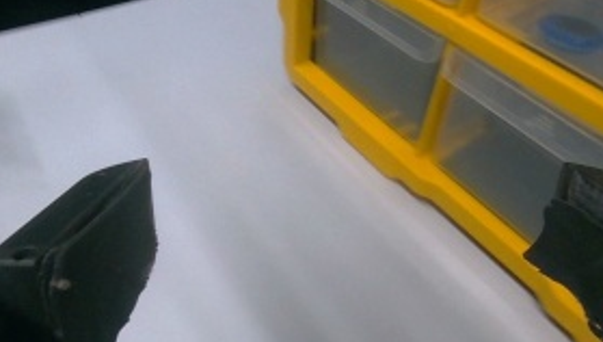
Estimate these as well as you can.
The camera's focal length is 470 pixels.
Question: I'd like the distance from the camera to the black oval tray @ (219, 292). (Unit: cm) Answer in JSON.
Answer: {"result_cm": null}

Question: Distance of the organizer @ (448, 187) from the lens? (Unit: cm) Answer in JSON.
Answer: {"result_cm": 27.5}

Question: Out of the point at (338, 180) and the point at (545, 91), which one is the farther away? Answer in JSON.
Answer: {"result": "point at (338, 180)"}

